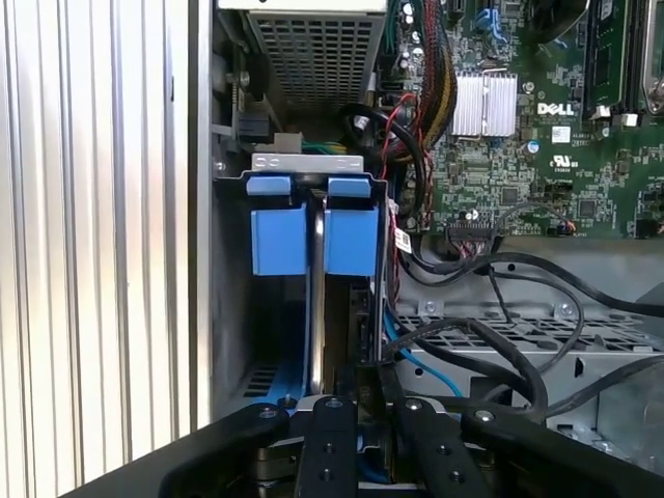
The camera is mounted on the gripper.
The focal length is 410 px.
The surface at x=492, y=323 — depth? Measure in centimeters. about 29.1 cm
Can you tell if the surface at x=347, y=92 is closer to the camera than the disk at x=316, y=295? nope
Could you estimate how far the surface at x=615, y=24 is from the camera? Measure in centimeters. about 26.8 cm
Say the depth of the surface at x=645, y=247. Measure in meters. about 0.312 m
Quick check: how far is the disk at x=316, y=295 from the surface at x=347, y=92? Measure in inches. about 5.1 in
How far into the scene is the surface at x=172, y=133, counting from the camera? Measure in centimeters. about 31.2 cm
